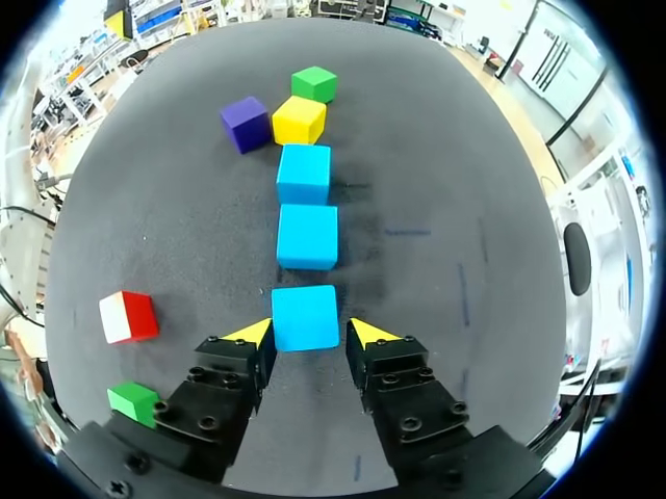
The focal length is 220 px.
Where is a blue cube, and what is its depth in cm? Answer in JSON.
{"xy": [304, 311], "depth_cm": 9.4}
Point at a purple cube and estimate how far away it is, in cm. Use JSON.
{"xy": [246, 122], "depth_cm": 13.4}
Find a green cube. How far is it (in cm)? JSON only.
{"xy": [315, 83], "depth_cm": 15.2}
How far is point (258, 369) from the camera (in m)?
0.073
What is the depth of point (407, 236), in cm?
14.4
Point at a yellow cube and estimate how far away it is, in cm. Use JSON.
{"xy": [299, 119], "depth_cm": 13.4}
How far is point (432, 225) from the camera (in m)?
0.148
